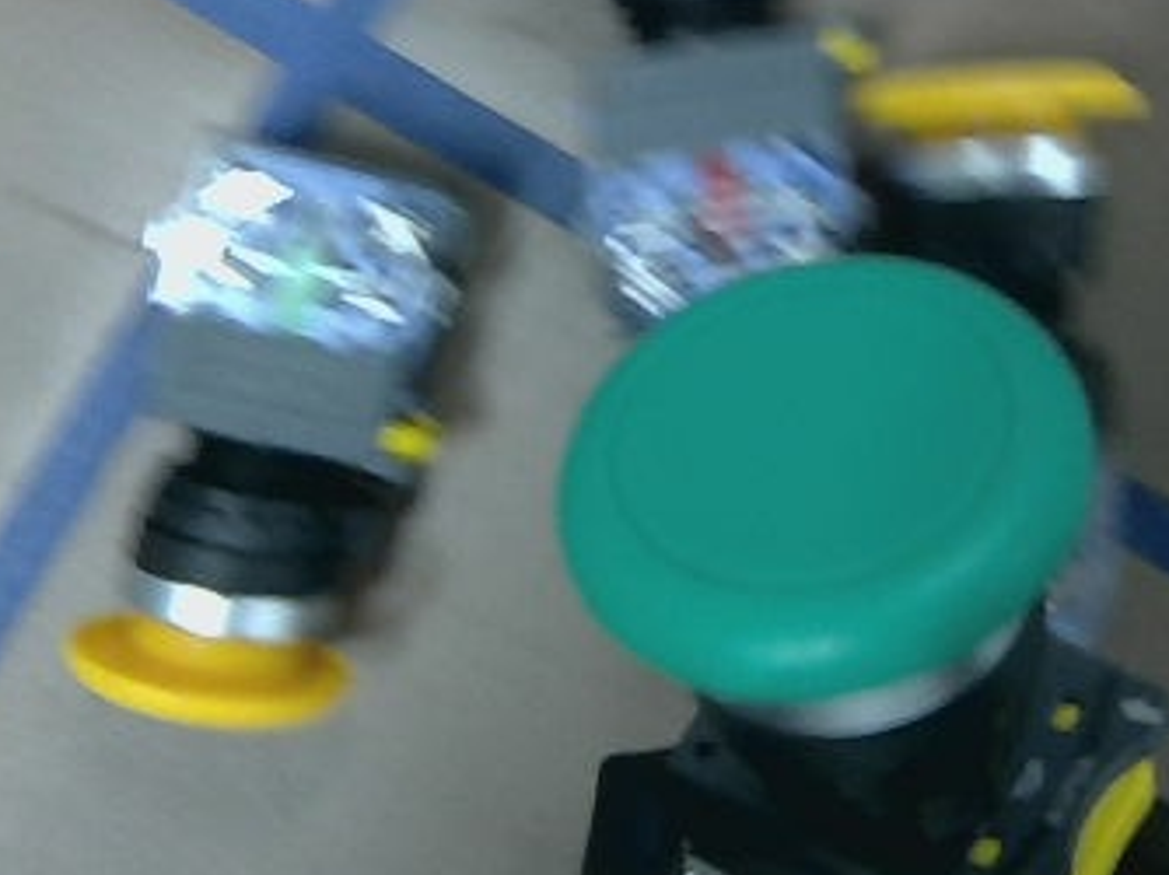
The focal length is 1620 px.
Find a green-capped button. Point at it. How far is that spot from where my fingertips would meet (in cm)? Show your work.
Where the fingertips would meet: pixel (884, 847), depth ≈ 16.0 cm
Green-capped button: pixel (831, 477), depth ≈ 11.5 cm
Ahead = object depth - fingertip depth = 11.5 - 16.0 = -4.5 cm
Right of the fingertips ≈ -0.7 cm
Down from the fingertips ≈ -4.2 cm
Distance = sqrt(ahead^2 + right^2 + down^2) = sqrt((-4.5)^2 + (-0.7)^2 + (-4.2)^2) = 6.2 cm
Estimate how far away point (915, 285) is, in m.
0.126
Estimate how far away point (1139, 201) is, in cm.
24.5
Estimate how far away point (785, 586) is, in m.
0.109
